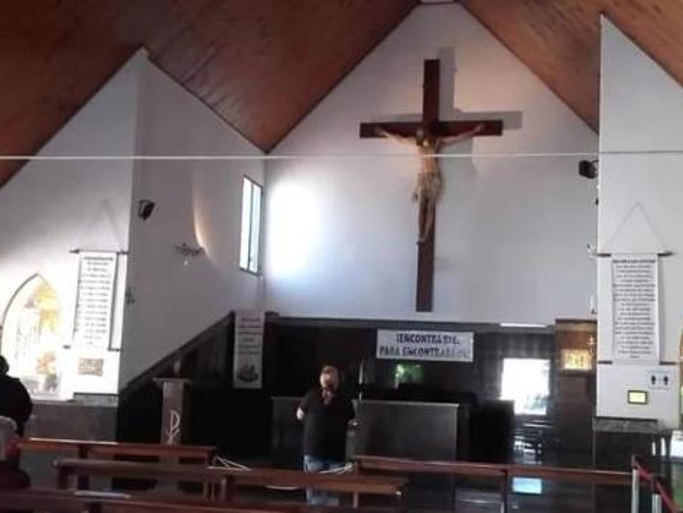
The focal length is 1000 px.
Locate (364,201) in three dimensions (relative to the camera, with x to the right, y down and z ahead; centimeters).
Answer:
(32, -76, 1395)

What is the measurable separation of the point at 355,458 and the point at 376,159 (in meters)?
7.22

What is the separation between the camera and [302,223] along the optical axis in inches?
559

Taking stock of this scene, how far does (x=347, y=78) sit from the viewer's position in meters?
14.1

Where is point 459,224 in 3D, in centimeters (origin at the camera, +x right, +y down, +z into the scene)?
(162, -43, 1361)

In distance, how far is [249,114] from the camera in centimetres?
1304

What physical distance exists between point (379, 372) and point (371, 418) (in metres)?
3.76

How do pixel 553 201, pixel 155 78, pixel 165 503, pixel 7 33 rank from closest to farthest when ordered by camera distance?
1. pixel 165 503
2. pixel 7 33
3. pixel 155 78
4. pixel 553 201

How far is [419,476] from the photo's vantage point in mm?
9764

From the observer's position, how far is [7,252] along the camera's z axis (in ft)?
35.3

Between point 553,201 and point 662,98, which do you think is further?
point 553,201

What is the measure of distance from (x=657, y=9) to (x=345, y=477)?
480 centimetres

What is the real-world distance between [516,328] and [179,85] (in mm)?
5350

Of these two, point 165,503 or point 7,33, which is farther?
point 7,33

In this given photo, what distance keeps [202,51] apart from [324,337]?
458 centimetres

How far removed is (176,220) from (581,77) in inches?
198

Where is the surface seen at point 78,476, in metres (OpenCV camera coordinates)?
(-1.81, 1.51, 6.99)

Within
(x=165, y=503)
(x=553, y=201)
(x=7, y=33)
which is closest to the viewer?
(x=165, y=503)

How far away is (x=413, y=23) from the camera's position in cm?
1394

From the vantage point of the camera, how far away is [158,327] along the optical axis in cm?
1109

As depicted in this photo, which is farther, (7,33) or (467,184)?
(467,184)

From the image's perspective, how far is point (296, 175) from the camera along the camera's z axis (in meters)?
14.3

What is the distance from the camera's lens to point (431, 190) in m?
13.6
